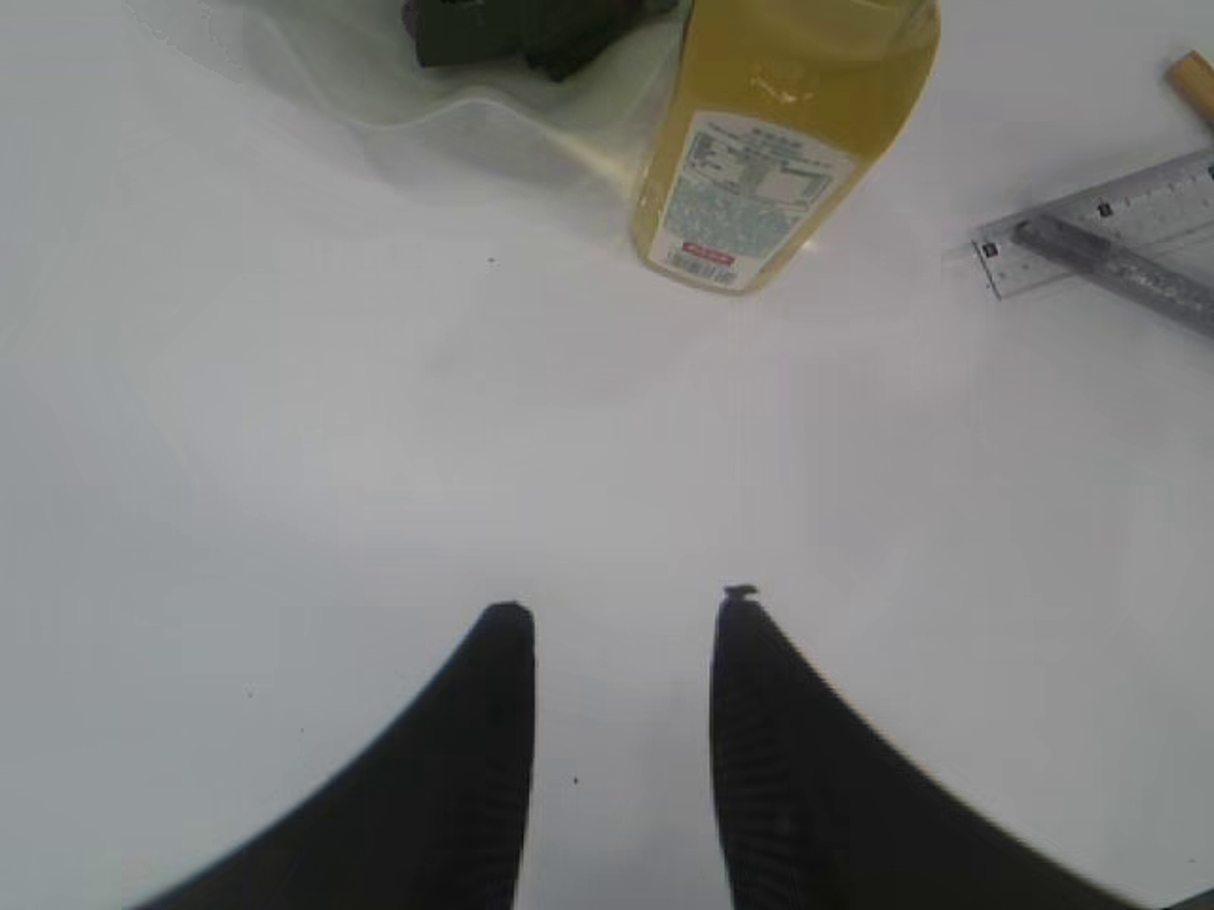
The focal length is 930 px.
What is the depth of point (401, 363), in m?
0.333
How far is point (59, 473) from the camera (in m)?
0.316
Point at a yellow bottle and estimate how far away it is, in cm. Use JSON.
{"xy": [799, 90], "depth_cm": 21.8}
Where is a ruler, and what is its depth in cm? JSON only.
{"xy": [1158, 209], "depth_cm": 37.3}
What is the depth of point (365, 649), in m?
0.318
